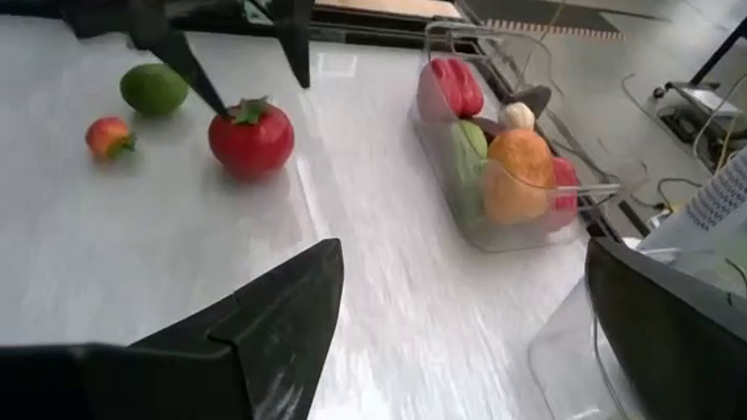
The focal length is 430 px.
Which way is the small red-orange fruit at column 108, row 138 from the gripper, left or right?
left

Is the small red-orange fruit at column 108, row 138 still farther away than 100 millimetres along the line the tool tip is pointing? Return a boolean.
true

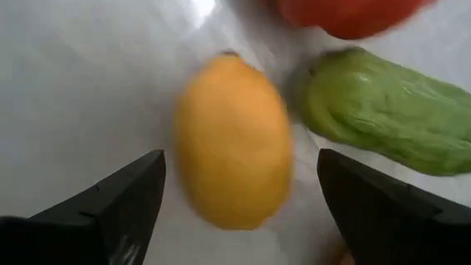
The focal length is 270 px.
Which way is the green pepper at column 388, row 123 from the gripper, left or right?
right

